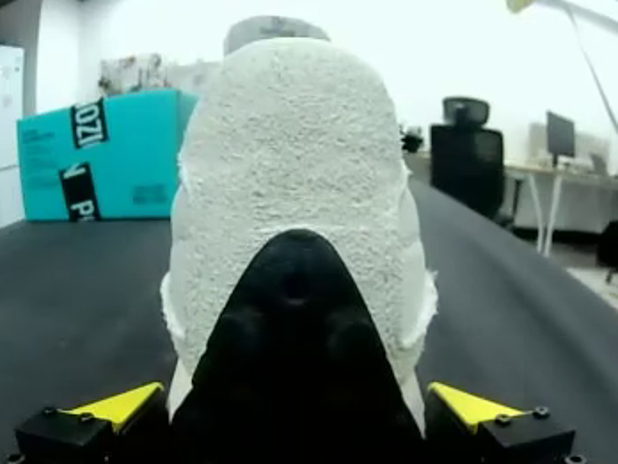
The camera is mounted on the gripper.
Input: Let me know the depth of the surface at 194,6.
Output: Depth: 291.5 cm.
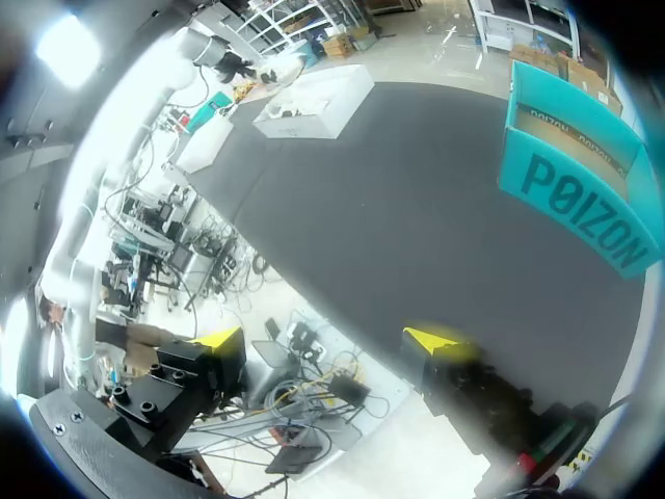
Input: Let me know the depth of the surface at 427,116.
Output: Depth: 43.9 cm.
